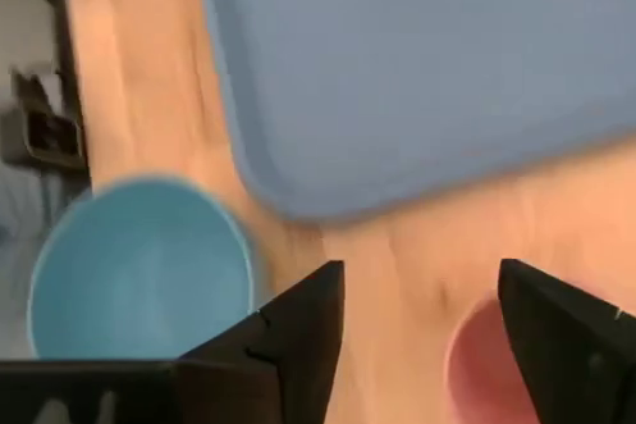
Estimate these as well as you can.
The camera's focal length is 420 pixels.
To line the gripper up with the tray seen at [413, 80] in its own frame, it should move 1.3 centimeters to the right and 3.5 centimeters up.
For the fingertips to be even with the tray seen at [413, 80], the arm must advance 21.2 centimeters.
